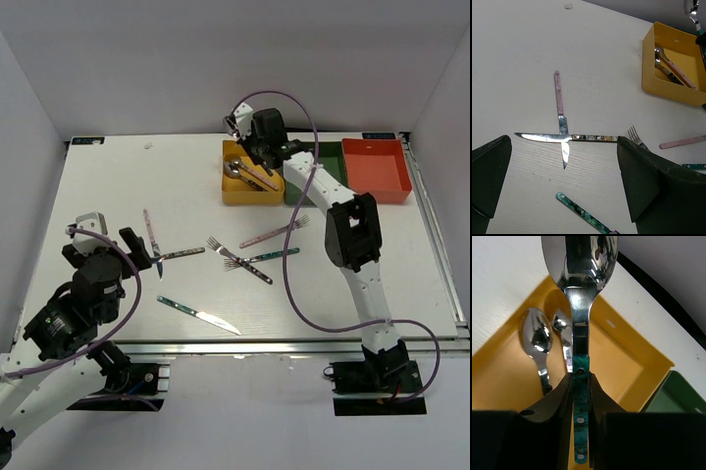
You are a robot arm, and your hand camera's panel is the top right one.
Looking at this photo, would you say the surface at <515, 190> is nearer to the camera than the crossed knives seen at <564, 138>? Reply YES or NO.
YES
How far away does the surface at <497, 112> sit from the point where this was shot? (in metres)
~0.389 m
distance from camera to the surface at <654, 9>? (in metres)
~0.643 m
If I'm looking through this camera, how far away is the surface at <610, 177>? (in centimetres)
~40.0 cm
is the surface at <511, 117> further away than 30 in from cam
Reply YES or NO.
NO
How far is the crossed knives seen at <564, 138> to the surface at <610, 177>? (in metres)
~0.124 m
